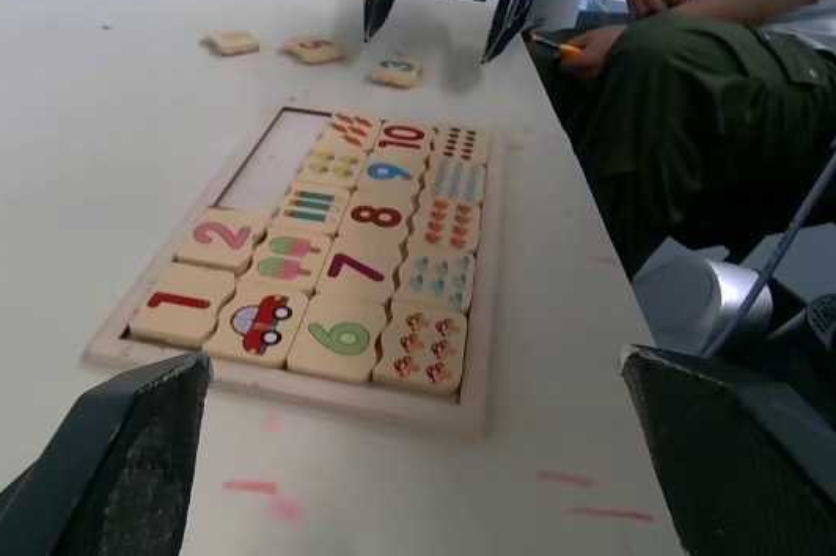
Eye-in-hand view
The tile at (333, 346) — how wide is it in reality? Somewhere near 2.6 cm.
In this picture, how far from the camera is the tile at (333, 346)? Approximately 20.4 cm.
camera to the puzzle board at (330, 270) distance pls Looks like 23.4 cm.
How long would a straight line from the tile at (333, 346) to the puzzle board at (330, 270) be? Roughly 4.0 cm in a straight line.
